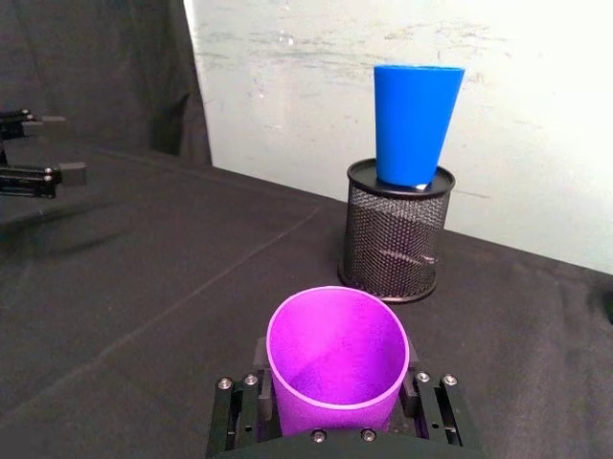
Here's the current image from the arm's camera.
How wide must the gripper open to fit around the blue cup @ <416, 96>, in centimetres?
about 5.1cm
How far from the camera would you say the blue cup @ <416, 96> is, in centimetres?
about 25.1cm
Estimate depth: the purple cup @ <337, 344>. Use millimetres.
about 169mm
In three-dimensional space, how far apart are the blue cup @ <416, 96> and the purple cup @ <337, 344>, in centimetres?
about 17.4cm
